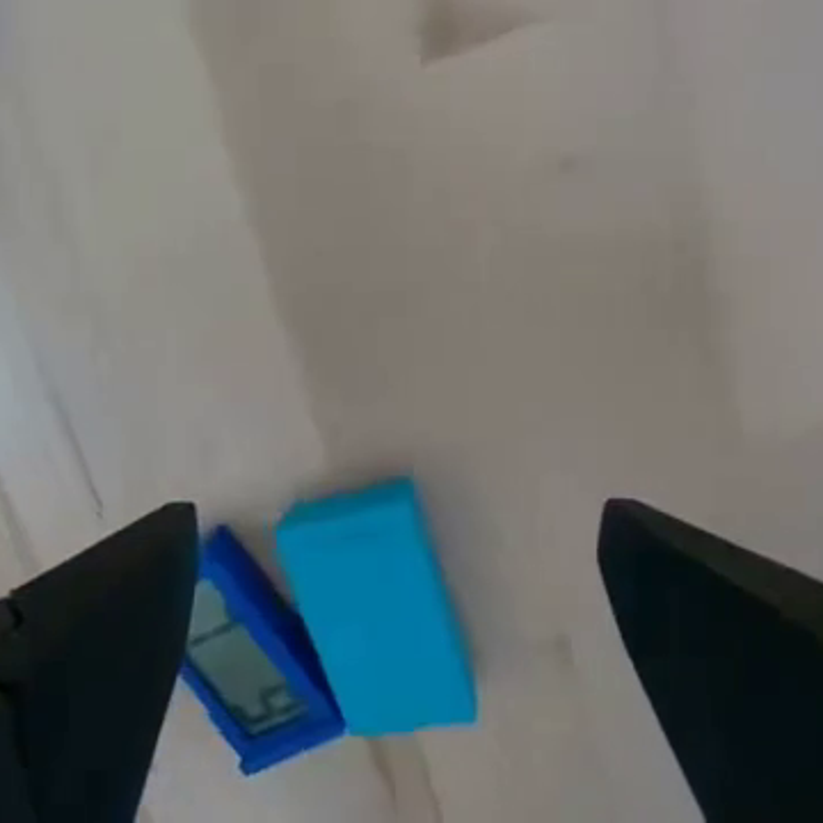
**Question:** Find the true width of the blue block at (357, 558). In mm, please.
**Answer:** roughly 35 mm

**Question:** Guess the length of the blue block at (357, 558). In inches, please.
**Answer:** I'd say 2.5 in.

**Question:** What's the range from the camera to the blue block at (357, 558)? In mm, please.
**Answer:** 177 mm, roughly.

